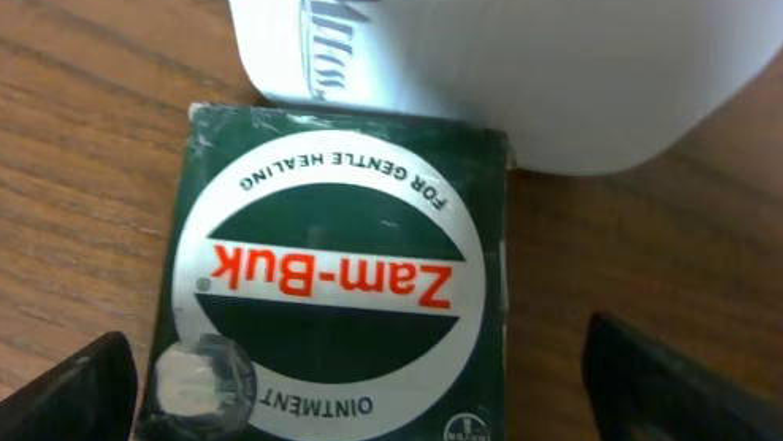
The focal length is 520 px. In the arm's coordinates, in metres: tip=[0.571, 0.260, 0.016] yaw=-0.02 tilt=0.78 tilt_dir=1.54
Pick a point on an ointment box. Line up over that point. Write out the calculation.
Ointment box: at (339, 295)
Going straight down, the gripper lands at: (346, 372)
Error right in the image ≈ -0.001 m
Error up in the image ≈ 0.013 m
Image right, in the arm's axes = (cos(yaw), sin(yaw)) = (cos(-0.02), sin(-0.02)) = (1.000, -0.020)
Image up, in the arm's axes = (-sin(yaw), cos(yaw)) = (0.020, 1.000)
Move = error right · image right + error up · image up = -0.001 · (1.000, -0.020) + 0.013 · (0.020, 1.000) = (-0.001, 0.013) m
Target = tip + move = (0.571, 0.260) + (-0.001, 0.013) = (0.570, 0.273) m
Length of the move = √((-0.001)² + 0.013²) = 0.013 m
Lined up to begin with (within 0.02 m)? 0.013 < 0.02, so yes
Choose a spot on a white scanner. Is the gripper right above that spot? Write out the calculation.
White scanner: at (541, 10)
Going straight down, the gripper lands at: (346, 372)
Error right in the image ≈ 0.029 m
Error up in the image ≈ 0.053 m
Image right, in the arm's axes = (cos(yaw), sin(yaw)) = (cos(-0.02), sin(-0.02)) = (1.000, -0.020)
Image up, in the arm's axes = (-sin(yaw), cos(yaw)) = (0.020, 1.000)
Move = error right · image right + error up · image up = 0.029 · (1.000, -0.020) + 0.053 · (0.020, 1.000) = (0.030, 0.052) m
Target = tip + move = (0.571, 0.260) + (0.030, 0.052) = (0.601, 0.312) m
Length of the move = √(0.030² + 0.052²) = 0.060 m
Lined up (within 0.02 m)? 0.060 ≥ 0.02, so no
